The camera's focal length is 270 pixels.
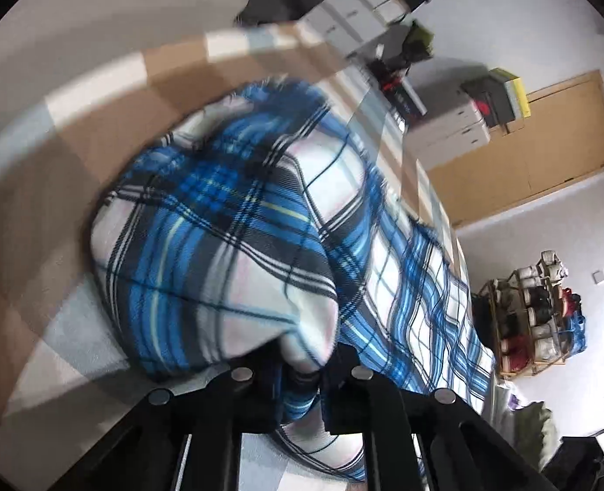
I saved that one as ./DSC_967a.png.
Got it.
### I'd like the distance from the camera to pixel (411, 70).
138 cm.

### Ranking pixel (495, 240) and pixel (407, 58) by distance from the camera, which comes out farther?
Pixel (495, 240).

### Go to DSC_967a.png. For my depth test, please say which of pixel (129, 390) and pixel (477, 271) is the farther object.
Pixel (477, 271).

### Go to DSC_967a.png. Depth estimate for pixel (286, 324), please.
8 cm.

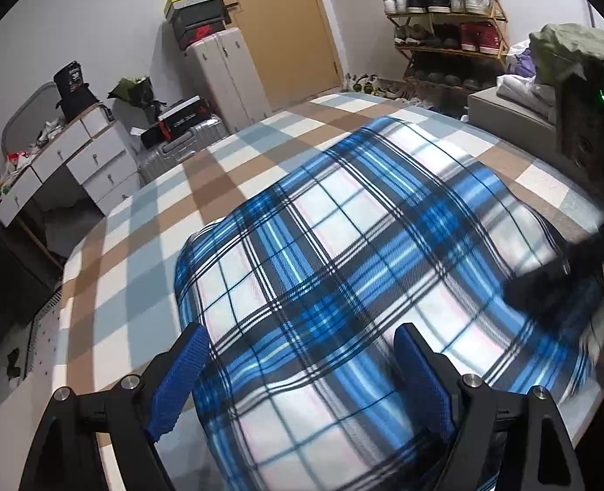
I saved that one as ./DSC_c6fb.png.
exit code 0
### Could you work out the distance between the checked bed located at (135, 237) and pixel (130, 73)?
155 cm.

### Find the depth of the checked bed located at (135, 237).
36 cm.

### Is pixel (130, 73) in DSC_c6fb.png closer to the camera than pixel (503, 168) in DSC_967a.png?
Yes.

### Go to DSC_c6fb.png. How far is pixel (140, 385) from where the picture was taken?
7 cm.

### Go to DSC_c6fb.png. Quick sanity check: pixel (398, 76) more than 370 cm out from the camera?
No.

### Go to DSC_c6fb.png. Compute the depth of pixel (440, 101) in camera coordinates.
120 cm.

